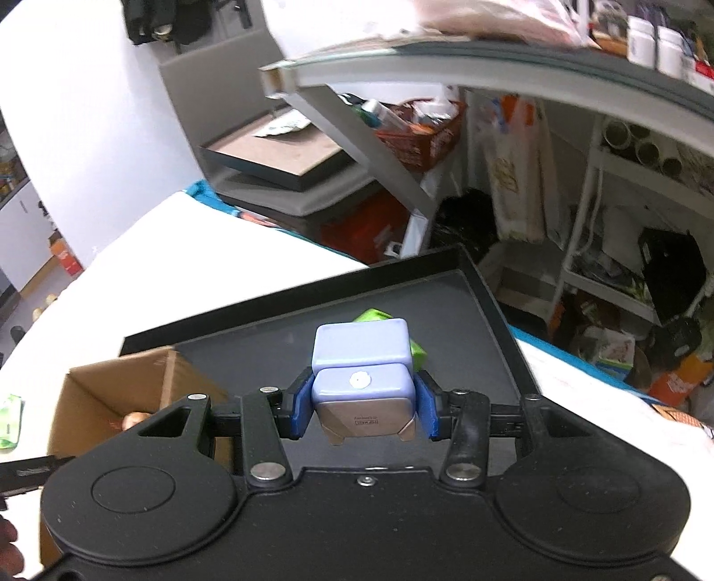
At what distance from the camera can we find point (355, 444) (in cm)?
23.4

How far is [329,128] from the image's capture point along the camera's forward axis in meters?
0.386

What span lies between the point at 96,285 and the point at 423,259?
595mm

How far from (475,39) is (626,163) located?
29.1 cm

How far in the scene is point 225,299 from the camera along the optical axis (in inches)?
14.69

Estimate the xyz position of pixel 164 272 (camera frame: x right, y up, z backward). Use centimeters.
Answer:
(-31.2, 3.3, -44.6)

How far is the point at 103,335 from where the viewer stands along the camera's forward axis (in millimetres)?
378

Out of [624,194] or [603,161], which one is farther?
[624,194]

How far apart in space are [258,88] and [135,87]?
0.866m

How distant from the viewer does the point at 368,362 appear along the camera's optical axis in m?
0.119

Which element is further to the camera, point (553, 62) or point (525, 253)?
point (525, 253)

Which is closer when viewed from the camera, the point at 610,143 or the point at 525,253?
the point at 610,143

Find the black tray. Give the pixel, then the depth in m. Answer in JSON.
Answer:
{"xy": [487, 313], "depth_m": 0.280}

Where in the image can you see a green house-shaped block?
(417, 351)

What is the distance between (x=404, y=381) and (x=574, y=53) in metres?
0.269

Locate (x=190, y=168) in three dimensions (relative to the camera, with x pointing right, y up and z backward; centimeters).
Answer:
(-88.4, 62.9, -141.5)

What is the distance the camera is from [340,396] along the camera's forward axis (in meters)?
0.110

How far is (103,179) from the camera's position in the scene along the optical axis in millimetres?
1084

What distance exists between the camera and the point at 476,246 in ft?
2.057

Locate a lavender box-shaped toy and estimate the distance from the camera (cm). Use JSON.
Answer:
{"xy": [360, 362], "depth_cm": 11.9}
